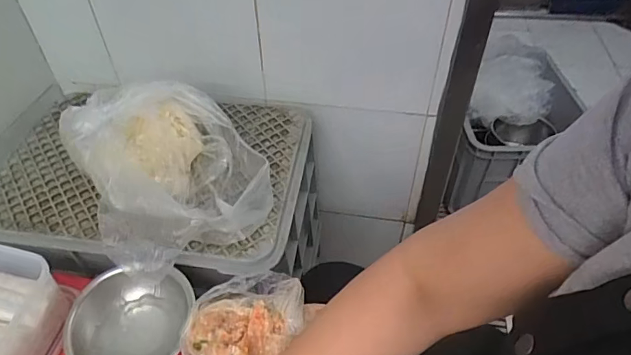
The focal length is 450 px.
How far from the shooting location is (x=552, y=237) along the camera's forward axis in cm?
29.3

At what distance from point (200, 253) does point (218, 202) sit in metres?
0.08

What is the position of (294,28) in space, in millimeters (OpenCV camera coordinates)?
(-47, -329, 1018)

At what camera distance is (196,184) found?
2.253 feet

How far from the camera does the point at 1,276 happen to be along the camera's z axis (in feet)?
1.92

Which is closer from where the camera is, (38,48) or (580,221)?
(580,221)

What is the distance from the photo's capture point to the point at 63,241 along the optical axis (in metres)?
0.65

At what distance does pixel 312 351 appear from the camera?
40.0cm

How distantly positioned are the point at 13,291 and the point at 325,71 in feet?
2.79

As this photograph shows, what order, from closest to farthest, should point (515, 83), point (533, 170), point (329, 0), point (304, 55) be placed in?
point (533, 170), point (329, 0), point (304, 55), point (515, 83)

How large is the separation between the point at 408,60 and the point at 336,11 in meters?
0.33

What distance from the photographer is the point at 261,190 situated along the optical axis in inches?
24.39

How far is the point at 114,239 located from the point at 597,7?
248.9 centimetres

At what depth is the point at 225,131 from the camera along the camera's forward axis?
0.70m

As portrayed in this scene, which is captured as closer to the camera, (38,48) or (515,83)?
(38,48)

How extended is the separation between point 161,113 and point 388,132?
442mm

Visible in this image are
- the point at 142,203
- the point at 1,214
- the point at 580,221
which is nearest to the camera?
the point at 580,221

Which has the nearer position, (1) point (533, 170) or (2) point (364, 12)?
(1) point (533, 170)

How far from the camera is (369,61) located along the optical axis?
3.789 ft

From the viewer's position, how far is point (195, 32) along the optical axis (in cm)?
103.0

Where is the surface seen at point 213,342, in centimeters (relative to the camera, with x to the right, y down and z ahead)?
(-11.3, 18.2, 48.8)

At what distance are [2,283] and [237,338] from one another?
1.111 ft

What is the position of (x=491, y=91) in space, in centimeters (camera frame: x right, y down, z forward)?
(52.2, -25.2, 137.0)
